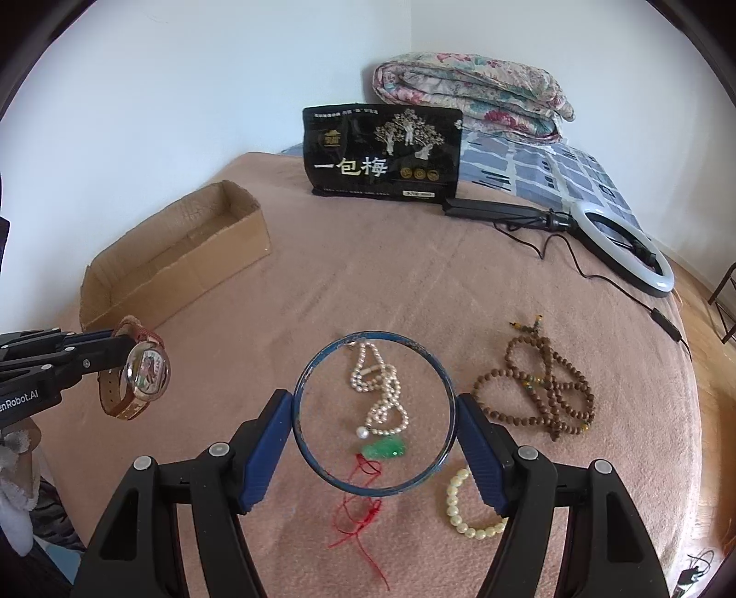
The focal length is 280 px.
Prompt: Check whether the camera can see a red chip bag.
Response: no

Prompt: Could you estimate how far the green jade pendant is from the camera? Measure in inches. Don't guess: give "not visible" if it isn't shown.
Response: 7.3 inches

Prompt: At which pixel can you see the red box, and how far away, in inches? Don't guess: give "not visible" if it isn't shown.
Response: not visible

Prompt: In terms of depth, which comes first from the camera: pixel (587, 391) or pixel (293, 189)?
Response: pixel (587, 391)

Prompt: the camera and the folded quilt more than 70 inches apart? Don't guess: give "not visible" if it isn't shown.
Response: no

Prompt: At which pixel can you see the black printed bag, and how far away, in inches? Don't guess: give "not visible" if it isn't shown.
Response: (384, 152), 14.3 inches

